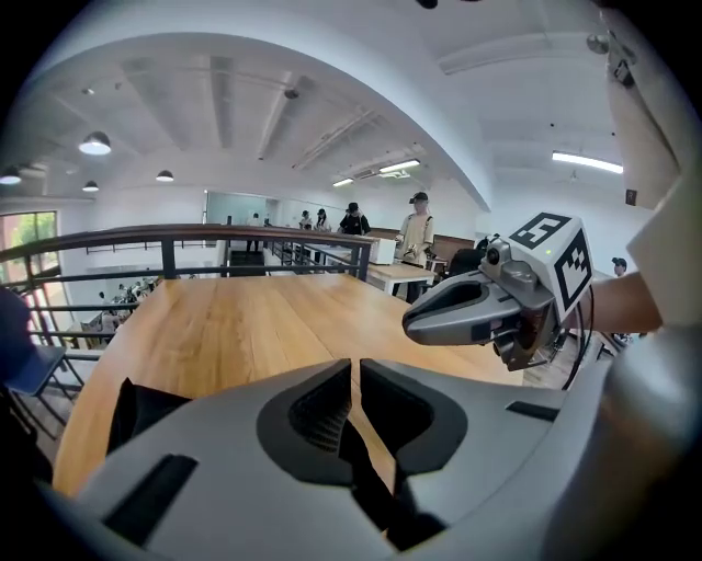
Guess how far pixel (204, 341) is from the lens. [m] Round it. 0.29
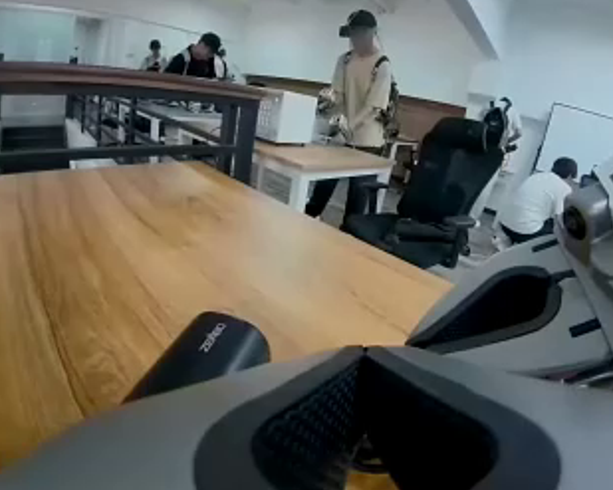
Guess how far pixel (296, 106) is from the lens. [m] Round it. 1.38
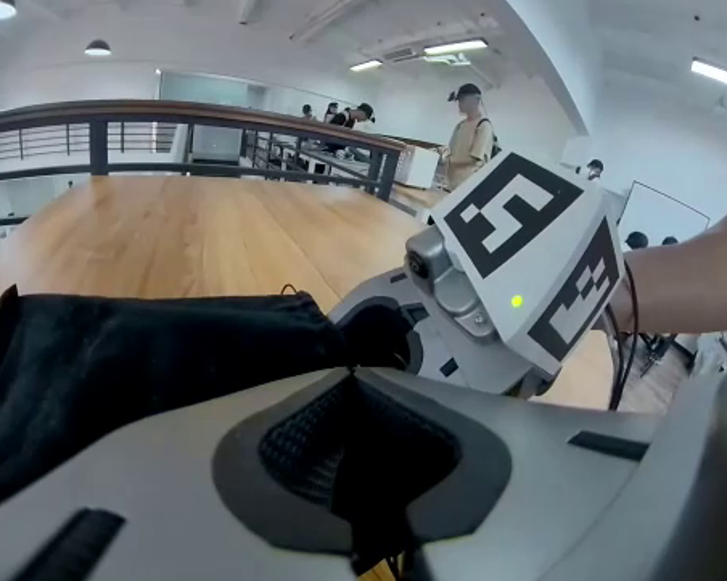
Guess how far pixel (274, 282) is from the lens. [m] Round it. 0.30
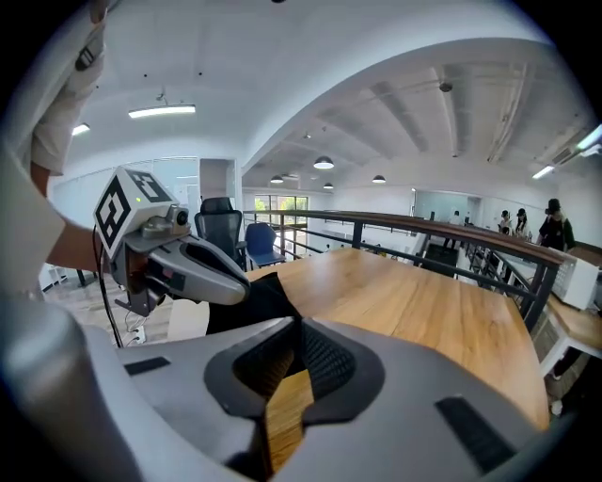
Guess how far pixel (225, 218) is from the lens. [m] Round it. 1.36
